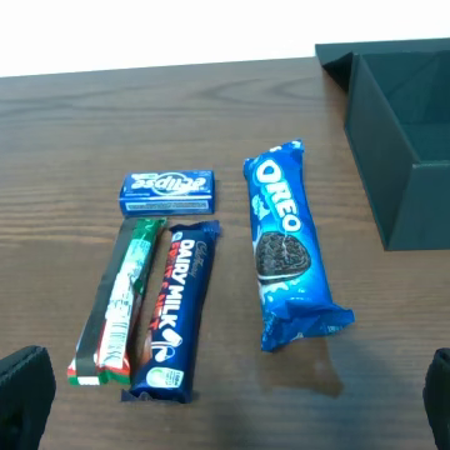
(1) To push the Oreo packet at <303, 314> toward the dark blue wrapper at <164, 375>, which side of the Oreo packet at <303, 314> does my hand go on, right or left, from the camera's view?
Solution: Right.
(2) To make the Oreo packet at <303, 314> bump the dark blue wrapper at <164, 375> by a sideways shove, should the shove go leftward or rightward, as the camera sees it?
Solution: Leftward.
